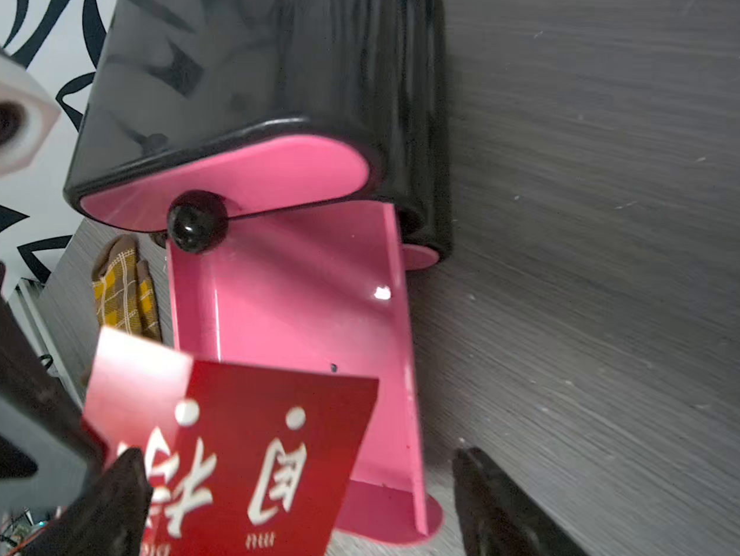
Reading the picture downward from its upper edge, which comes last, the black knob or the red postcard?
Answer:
The red postcard
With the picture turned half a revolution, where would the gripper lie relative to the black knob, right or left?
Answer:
Left
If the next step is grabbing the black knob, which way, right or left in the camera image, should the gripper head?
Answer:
Left
